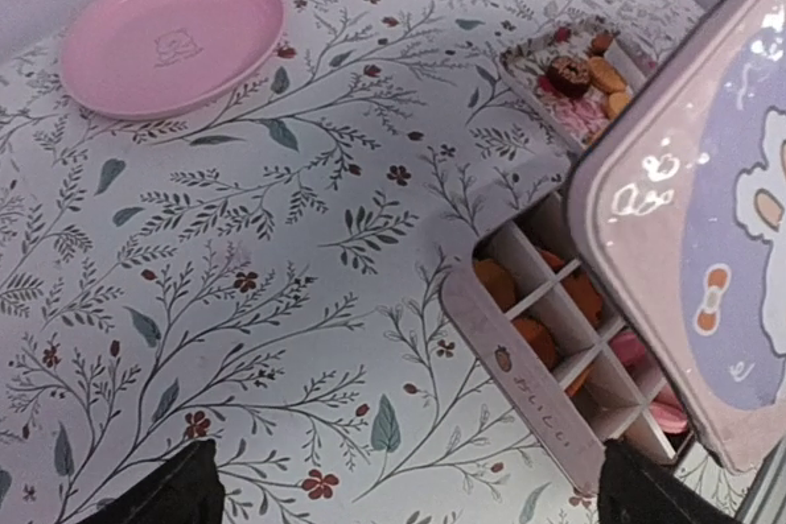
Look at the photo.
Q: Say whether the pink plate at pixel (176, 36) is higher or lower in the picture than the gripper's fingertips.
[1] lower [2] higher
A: 2
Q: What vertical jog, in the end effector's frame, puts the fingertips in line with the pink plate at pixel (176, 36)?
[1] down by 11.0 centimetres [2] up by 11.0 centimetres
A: 2
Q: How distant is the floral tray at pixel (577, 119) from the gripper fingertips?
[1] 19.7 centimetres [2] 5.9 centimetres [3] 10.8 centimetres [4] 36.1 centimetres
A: 4
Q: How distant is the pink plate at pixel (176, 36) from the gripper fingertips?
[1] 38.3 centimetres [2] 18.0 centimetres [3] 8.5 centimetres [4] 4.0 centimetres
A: 1
